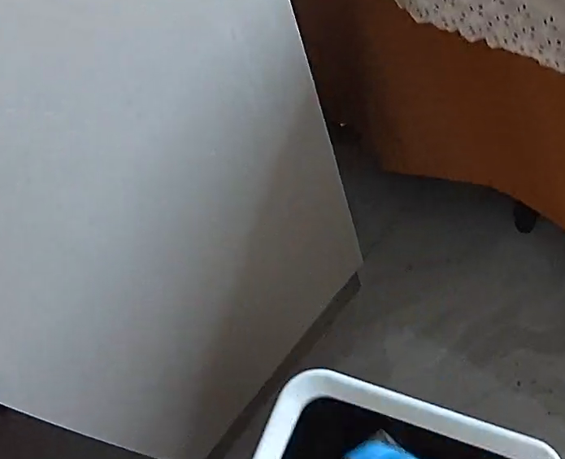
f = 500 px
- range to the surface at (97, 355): 34.3 cm
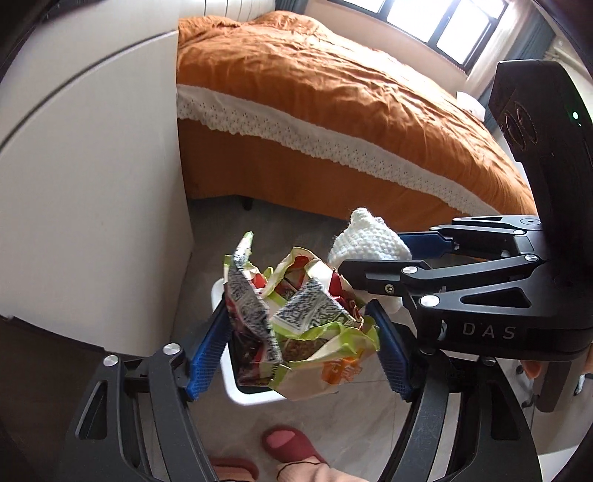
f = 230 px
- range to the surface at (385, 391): 59.4 cm
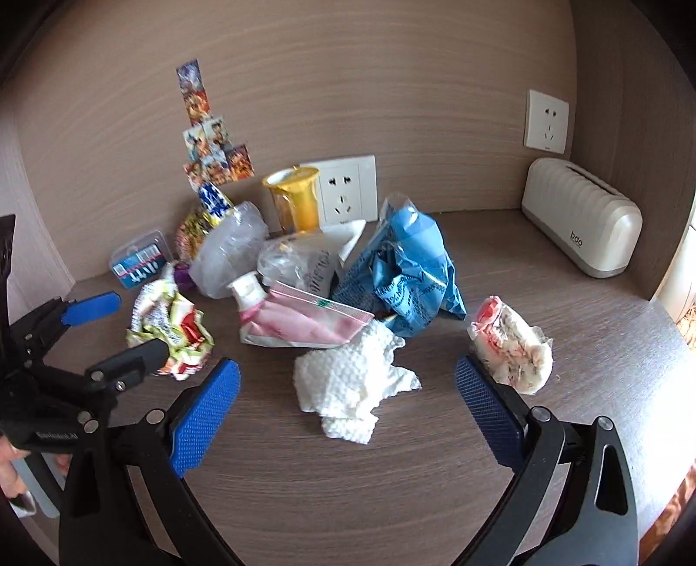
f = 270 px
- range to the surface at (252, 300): 20.5 cm
